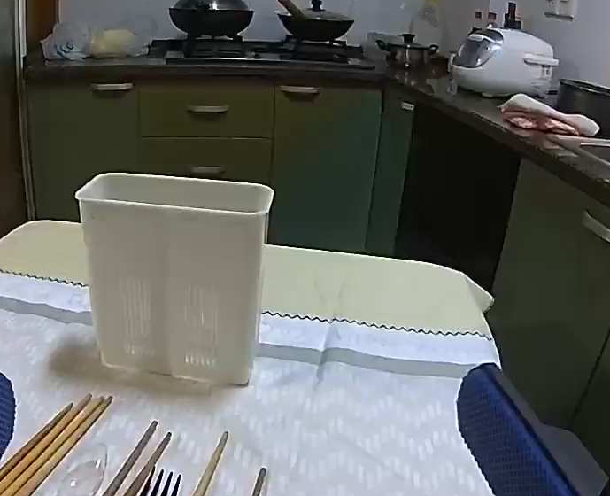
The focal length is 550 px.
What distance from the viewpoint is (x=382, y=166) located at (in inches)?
77.54

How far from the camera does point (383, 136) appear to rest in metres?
1.960

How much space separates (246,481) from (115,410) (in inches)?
4.84

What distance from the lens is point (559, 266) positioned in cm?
100.8

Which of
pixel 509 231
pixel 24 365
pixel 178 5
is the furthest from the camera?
pixel 178 5

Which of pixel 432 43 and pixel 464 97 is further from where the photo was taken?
pixel 432 43

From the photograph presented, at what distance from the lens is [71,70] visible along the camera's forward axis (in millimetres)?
1665

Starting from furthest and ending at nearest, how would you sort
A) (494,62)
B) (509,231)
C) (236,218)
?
(494,62), (509,231), (236,218)

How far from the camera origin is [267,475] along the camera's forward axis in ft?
1.182

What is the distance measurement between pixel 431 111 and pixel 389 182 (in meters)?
0.421

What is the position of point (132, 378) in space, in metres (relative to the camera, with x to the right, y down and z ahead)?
(-0.144, 0.112, 0.437)

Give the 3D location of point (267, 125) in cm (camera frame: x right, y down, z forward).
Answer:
(-12.7, -43.2, 189.1)

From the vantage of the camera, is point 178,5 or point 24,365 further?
point 178,5

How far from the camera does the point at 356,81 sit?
6.193ft

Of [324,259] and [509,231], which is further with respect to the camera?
[509,231]

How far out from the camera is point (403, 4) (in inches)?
91.83

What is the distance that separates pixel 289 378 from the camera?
46.0 centimetres

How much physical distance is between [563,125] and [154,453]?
3.733ft

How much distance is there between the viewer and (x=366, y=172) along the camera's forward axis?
2.050 m

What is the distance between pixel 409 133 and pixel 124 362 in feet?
4.733

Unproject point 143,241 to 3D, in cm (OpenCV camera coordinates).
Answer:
(-11.7, -0.5, 38.6)

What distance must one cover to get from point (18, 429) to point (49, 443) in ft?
0.104

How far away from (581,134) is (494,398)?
4.114 feet
